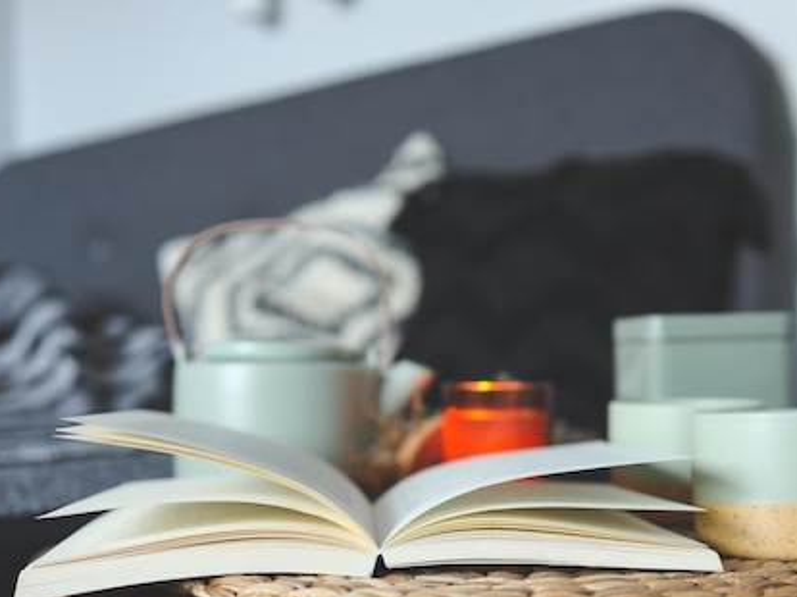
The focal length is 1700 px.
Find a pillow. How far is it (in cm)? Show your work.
Location: (310, 266)
Edge pixels: (179, 322), (443, 170)
Size in the image = sqrt((443 - 179)**2 + (322 - 170)**2) = 305 px
Actual size ~ 31.7 cm
Distance from the camera = focal length * actual size / size in the image = 1700 * 31.7 / 305 = 176.7 cm
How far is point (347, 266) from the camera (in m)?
1.762
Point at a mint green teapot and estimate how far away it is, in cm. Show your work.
Location: (287, 376)
Edge pixels: (170, 343), (403, 409)
Size in the image = sqrt((403 - 170)**2 + (409 - 343)**2) = 242 px
Actual size ~ 14.7 cm
Distance from the camera = focal length * actual size / size in the image = 1700 * 14.7 / 242 = 103.3 cm
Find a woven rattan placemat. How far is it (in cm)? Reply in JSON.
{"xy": [561, 596], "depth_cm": 75.3}
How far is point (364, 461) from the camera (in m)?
1.052
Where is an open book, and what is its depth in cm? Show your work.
Location: (343, 520)
Edge pixels: (49, 515), (690, 509)
Size in the image = sqrt((690 - 49)**2 + (515 - 509)**2) = 641 px
Actual size ~ 30.6 cm
Distance from the camera = focal length * actual size / size in the image = 1700 * 30.6 / 641 = 81.2 cm
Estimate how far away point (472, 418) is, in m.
0.998
